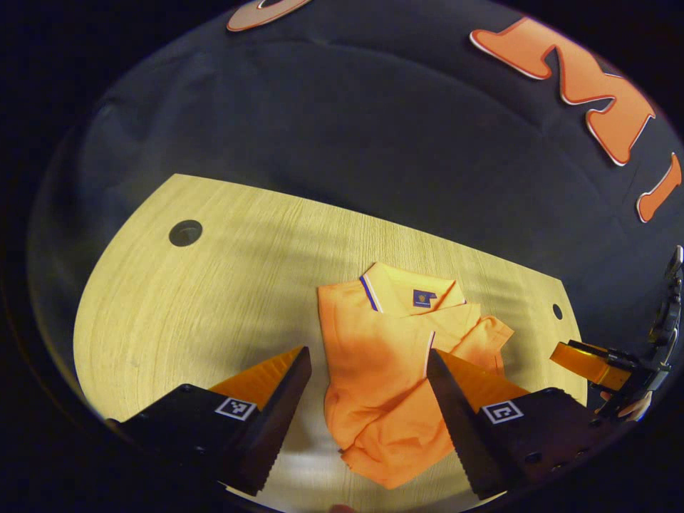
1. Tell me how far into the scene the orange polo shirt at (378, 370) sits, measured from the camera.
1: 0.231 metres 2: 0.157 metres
1: 0.231 metres
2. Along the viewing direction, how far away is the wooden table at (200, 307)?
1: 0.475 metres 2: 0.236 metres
2: 0.236 metres
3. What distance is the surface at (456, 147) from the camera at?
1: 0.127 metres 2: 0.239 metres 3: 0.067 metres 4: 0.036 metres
2: 0.239 metres
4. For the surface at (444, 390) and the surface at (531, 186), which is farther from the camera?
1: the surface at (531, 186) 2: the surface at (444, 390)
1: the surface at (531, 186)
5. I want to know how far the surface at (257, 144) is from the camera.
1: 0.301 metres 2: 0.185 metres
1: 0.301 metres
